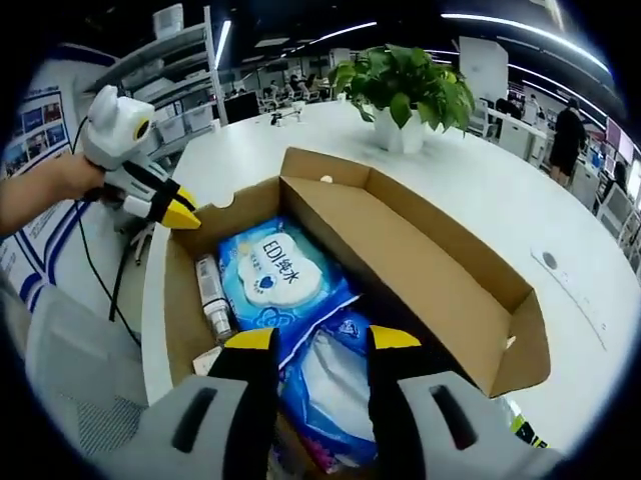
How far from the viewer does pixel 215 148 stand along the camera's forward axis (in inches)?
30.32

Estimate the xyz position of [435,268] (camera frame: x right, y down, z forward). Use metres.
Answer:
(0.108, 0.030, 0.177)

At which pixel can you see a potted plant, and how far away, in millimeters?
(405, 84), 340 millimeters

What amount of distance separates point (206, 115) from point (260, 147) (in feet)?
5.204

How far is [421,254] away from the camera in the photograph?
0.194 metres

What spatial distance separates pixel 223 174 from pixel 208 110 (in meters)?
1.712

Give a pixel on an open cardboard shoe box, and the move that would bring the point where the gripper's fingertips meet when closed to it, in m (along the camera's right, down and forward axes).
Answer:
(442, 269), offset (0.108, -0.023, 0.054)

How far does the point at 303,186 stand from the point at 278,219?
62 mm

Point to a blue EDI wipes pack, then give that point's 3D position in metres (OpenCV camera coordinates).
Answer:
(276, 269), at (-0.044, 0.033, 0.203)

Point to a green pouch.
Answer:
(521, 429)

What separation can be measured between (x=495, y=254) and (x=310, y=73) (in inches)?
285.04

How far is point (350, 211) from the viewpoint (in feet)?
0.728

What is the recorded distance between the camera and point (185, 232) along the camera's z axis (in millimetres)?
220

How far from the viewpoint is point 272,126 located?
90.1cm

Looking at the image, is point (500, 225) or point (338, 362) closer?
point (338, 362)

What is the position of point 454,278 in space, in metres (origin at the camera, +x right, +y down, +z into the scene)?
(0.131, 0.042, 0.176)

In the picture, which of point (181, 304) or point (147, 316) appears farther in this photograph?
point (147, 316)

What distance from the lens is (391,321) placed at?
13.1 cm

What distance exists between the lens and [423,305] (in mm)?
118

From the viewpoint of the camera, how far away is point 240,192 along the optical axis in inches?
9.29

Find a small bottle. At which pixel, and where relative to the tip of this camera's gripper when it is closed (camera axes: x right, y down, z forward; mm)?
(210, 291), offset (-132, 5, 76)
